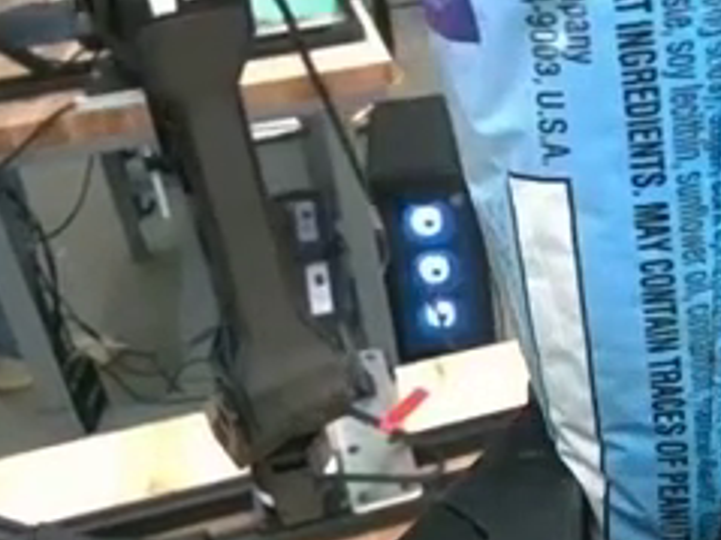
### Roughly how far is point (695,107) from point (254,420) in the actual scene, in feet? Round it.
It comes to 2 ft.

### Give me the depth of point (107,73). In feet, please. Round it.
Around 5 ft.

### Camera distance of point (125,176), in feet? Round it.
It's about 9 ft away.

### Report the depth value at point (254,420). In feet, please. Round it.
Roughly 2 ft.

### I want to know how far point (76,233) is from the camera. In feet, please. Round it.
I'd say 9 ft.

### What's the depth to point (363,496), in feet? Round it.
2 ft.

